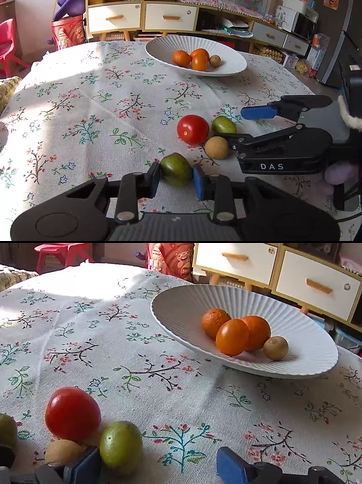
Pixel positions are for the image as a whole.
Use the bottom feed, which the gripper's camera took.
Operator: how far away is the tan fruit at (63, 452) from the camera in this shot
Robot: 0.124 meters.
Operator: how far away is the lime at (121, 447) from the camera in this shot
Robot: 0.136 meters.
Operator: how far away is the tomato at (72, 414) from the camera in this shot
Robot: 0.152 meters.
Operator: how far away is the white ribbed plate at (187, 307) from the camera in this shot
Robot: 0.292 meters.
